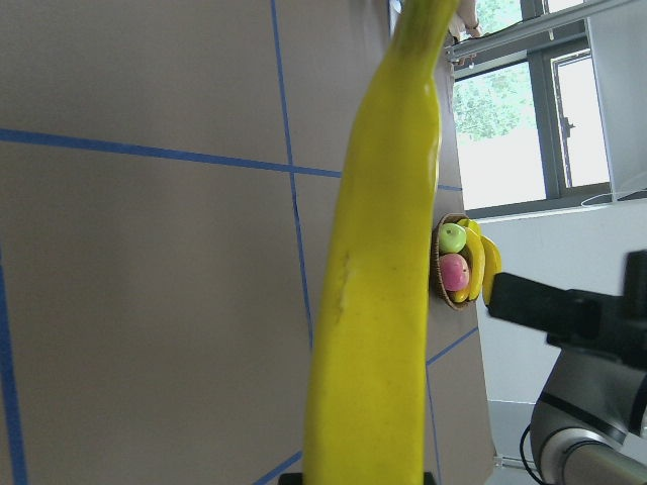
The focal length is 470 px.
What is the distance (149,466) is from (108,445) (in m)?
0.053

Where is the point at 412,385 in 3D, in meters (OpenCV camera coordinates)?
(0.030, 0.047, 0.155)

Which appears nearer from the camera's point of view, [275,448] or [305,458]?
[305,458]

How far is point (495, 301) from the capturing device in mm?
226

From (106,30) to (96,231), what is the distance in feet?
0.660

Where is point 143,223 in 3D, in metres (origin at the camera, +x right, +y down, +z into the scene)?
(-0.183, -0.021, 0.476)

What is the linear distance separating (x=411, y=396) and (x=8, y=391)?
35.0cm

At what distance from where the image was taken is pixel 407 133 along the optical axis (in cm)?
16.7

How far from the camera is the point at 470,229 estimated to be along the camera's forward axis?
113.8 centimetres

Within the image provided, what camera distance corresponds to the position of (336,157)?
2.606 ft

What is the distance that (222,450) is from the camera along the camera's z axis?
0.535m

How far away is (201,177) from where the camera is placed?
54.5 centimetres

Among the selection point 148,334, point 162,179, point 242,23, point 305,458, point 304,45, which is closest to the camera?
point 305,458

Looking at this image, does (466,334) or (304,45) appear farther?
(466,334)

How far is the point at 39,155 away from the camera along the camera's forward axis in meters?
0.399

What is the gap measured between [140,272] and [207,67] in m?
0.267

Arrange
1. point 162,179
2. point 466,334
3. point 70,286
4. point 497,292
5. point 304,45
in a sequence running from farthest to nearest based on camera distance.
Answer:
point 466,334, point 304,45, point 162,179, point 70,286, point 497,292

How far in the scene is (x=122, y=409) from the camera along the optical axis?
0.440 m

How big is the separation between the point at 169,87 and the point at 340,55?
41.1cm

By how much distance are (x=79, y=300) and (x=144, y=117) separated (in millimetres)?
198

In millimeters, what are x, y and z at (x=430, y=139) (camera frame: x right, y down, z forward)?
(39, -38, 171)

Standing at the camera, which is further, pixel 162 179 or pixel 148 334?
pixel 162 179

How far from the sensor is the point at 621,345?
21.8 cm
